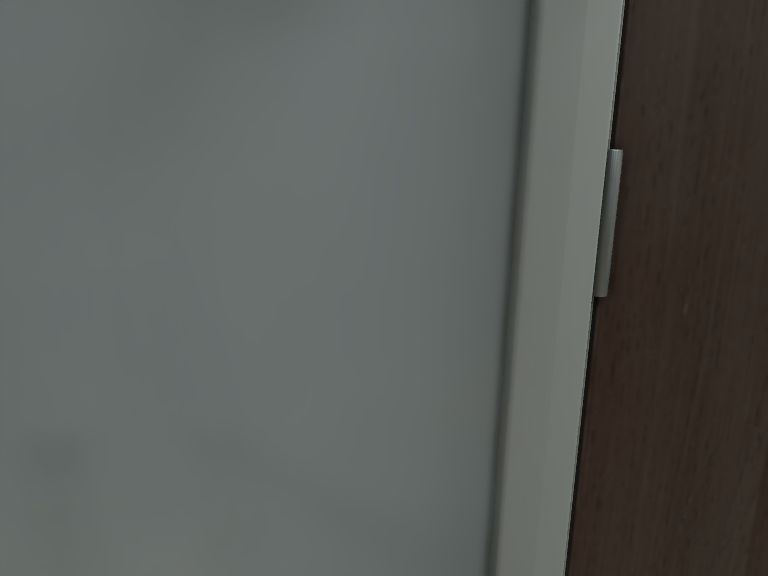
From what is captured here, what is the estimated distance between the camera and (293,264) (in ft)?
1.27

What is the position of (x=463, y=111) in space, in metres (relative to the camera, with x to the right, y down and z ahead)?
(0.045, -0.101, 0.383)

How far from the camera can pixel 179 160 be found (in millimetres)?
363

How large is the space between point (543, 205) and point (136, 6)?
0.801ft

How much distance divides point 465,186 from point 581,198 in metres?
0.07

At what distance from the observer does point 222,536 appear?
42.1cm

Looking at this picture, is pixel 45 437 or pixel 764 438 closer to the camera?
pixel 45 437

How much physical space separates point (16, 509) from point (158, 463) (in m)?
0.09

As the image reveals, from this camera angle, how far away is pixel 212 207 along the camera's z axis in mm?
372

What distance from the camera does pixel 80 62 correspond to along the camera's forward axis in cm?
34.4

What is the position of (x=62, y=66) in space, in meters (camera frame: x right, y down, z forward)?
(-0.165, -0.114, 0.343)

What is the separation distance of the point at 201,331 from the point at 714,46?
34.8cm

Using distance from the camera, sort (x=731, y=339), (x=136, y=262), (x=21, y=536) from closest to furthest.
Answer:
(x=136, y=262)
(x=21, y=536)
(x=731, y=339)

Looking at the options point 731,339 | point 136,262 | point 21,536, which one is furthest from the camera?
point 731,339

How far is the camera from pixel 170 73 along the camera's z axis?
1.156 feet

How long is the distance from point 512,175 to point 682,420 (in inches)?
8.41

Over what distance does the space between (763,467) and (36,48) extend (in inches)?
21.01

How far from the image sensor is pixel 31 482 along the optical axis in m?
0.39

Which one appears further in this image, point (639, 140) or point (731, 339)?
point (731, 339)

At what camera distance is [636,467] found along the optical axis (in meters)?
0.46

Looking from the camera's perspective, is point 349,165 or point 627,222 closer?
point 349,165

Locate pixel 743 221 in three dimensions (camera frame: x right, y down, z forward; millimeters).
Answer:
(232, -43, 432)

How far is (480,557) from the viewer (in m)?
0.46
